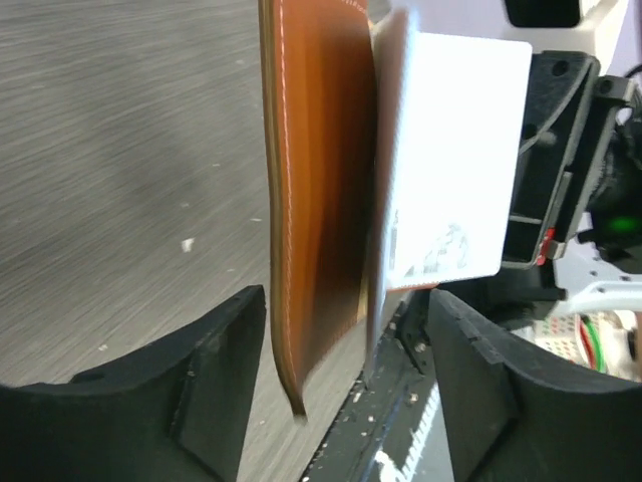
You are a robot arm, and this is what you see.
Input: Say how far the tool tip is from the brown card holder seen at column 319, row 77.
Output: 7.7 cm
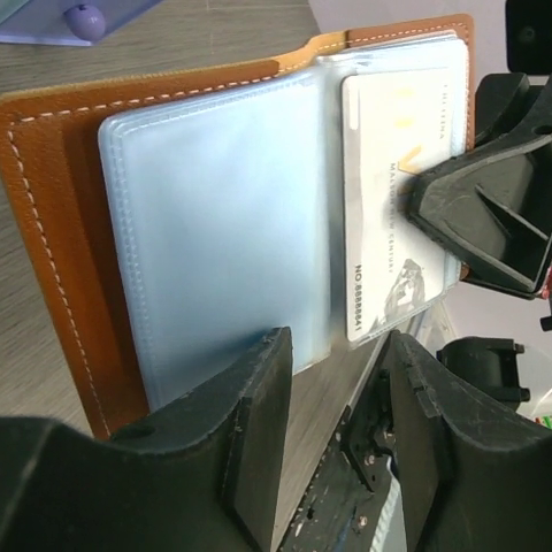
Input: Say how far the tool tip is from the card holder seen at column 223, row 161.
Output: 6.2 cm
